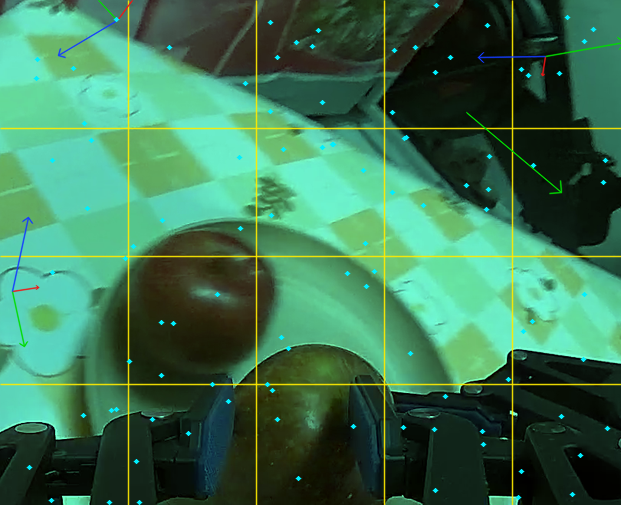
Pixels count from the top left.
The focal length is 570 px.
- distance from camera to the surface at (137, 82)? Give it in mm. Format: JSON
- {"estimate_mm": 377}
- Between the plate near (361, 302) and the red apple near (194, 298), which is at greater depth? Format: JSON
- {"estimate": "plate"}
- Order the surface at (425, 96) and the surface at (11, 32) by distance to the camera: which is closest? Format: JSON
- {"estimate": "surface at (11, 32)"}
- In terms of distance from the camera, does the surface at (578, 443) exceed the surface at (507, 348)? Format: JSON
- {"estimate": false}
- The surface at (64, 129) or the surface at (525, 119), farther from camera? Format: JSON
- {"estimate": "surface at (525, 119)"}
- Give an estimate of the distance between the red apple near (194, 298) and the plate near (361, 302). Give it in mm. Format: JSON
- {"estimate_mm": 133}
